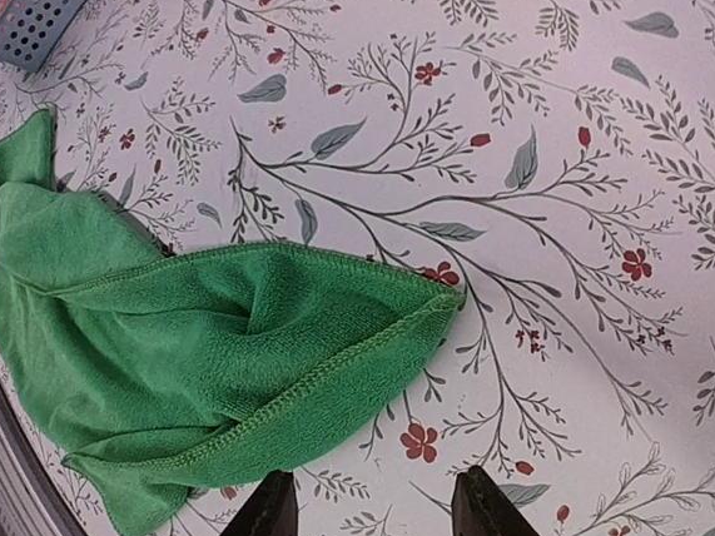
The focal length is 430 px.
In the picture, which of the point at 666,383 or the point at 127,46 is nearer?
the point at 666,383

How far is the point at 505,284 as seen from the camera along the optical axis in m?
0.179

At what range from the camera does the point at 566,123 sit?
17.7 centimetres

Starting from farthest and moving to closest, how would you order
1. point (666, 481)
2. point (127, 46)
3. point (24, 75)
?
1. point (24, 75)
2. point (127, 46)
3. point (666, 481)

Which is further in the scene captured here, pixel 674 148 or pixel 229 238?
pixel 229 238

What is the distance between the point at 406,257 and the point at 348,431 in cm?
8.3

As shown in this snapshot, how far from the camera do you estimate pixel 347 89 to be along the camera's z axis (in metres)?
0.216

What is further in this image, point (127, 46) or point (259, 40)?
point (127, 46)

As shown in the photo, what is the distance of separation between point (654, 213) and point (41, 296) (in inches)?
15.64

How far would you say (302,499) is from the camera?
19.8 cm

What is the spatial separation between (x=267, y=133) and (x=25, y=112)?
354 mm

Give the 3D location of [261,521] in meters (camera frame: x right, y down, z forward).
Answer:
(-0.019, 0.048, 0.070)

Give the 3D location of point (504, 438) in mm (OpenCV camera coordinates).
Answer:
(64, 75, 170)

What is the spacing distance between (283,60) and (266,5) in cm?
5.7

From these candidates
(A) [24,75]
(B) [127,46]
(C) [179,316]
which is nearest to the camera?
(C) [179,316]

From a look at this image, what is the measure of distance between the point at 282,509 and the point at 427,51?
0.699ft

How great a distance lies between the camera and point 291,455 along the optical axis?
0.595 ft

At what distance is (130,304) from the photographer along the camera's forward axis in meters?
0.225

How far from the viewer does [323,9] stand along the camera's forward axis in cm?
23.0

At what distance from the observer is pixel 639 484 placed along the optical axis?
14.6 cm

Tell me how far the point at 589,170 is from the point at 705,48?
0.110 metres

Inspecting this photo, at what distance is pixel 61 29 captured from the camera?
0.345m

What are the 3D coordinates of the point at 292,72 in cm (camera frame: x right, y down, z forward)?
(-3.9, -11.5, 23.0)
